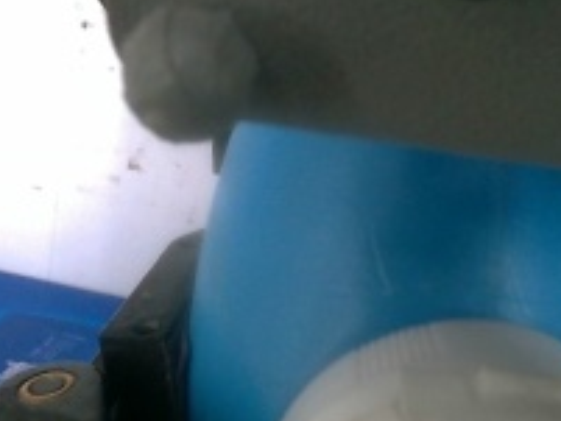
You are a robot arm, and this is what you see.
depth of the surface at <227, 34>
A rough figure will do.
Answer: Around 4 centimetres.
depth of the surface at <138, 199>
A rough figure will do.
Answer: Around 35 centimetres.
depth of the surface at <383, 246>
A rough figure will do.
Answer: Around 7 centimetres.
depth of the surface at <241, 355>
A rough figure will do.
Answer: Around 8 centimetres.
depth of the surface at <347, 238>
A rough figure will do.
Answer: Around 7 centimetres.
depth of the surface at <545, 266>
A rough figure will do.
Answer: Around 7 centimetres.
